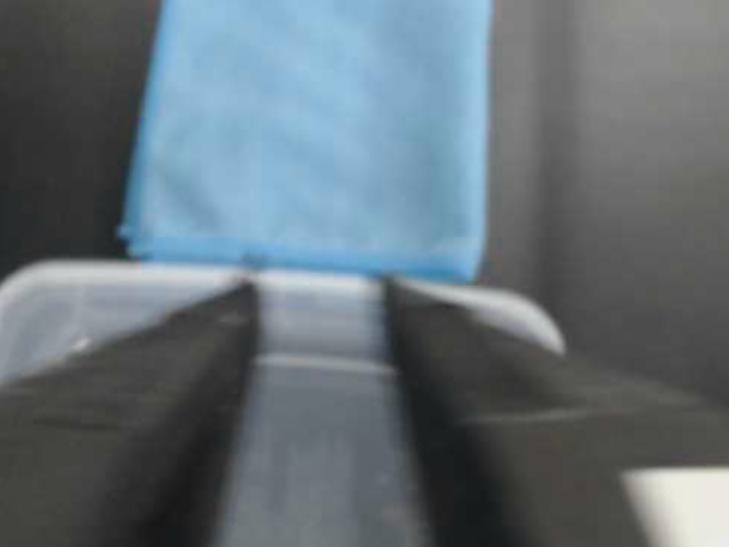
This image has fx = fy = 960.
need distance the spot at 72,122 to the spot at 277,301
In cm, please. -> My estimate is 12.4 cm.
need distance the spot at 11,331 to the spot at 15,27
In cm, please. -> My estimate is 15.0 cm.
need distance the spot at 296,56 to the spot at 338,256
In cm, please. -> My estimate is 9.9 cm.
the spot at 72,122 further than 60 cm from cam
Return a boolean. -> false
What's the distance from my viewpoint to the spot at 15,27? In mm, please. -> The spot at 15,27 sits about 431 mm away.
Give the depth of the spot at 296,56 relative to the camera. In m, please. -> The spot at 296,56 sits about 0.430 m away.
